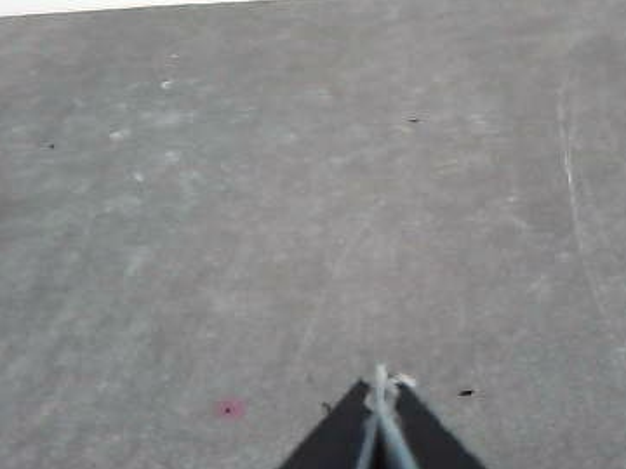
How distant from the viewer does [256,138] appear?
48.8 cm

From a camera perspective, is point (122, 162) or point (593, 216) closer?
point (593, 216)

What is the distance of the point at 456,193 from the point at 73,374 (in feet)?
0.680

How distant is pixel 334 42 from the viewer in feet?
2.037

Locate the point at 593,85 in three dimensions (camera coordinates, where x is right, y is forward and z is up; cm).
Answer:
(18.7, 51.0, 10.0)

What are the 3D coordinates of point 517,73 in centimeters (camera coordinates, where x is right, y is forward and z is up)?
(14.2, 53.9, 11.3)

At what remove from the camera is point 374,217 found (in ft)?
1.299

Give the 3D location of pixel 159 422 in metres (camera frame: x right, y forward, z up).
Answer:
(-0.056, 0.292, -0.069)

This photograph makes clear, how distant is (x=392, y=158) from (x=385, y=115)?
59mm

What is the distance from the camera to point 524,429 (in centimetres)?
27.0

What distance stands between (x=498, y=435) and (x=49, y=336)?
19.1cm

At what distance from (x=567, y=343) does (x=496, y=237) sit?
0.080 metres

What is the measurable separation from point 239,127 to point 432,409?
27.1 cm

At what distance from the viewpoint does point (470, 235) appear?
1.231ft

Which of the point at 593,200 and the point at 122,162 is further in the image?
the point at 122,162

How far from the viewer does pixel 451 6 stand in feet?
2.220

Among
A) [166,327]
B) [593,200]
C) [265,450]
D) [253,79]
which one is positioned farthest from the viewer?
[253,79]

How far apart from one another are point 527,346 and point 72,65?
0.450 meters

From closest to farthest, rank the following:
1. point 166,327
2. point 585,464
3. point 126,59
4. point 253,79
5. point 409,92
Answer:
1. point 585,464
2. point 166,327
3. point 409,92
4. point 253,79
5. point 126,59

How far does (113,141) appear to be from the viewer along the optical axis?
0.500 meters

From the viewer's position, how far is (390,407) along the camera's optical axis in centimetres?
11.7

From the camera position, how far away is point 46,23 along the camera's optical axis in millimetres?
716
